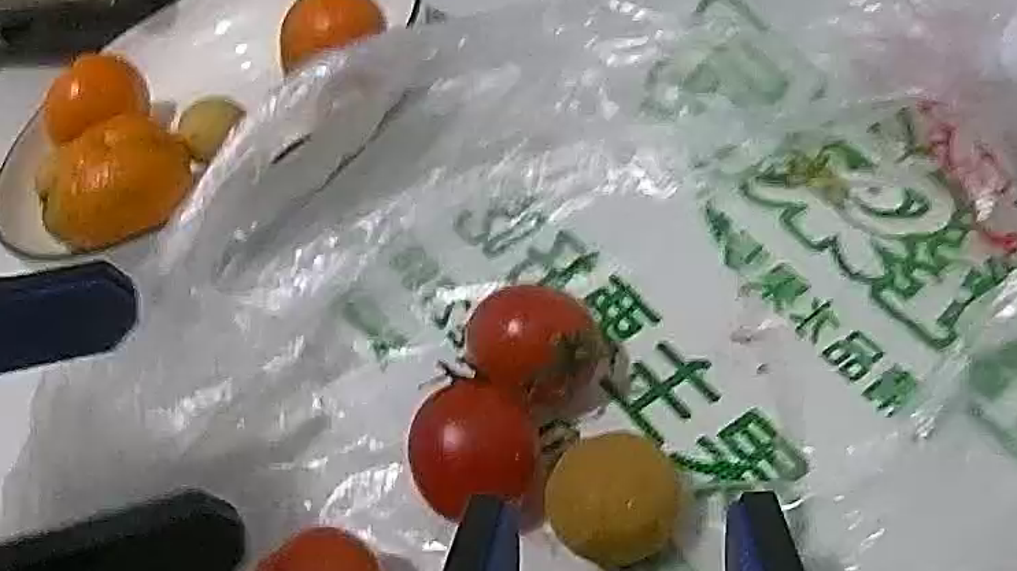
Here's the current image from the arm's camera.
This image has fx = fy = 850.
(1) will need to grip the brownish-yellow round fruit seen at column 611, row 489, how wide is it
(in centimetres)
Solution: 2.4 centimetres.
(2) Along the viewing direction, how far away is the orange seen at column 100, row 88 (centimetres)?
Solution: 26.2 centimetres.
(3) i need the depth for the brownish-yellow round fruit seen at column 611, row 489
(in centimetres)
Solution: 14.6 centimetres.
